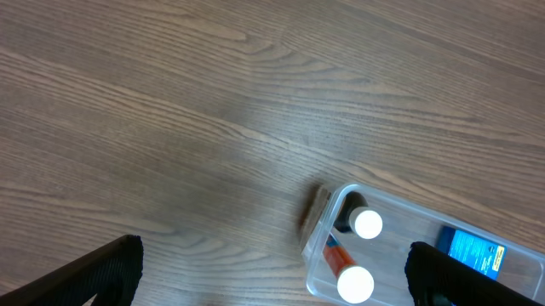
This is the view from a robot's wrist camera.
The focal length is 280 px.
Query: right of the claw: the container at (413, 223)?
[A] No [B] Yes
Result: [B]
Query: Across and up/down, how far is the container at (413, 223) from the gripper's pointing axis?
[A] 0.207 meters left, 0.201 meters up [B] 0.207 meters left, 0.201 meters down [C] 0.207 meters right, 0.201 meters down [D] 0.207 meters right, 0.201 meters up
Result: [C]
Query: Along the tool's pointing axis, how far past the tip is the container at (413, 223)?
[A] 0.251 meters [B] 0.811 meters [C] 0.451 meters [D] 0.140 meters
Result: [A]
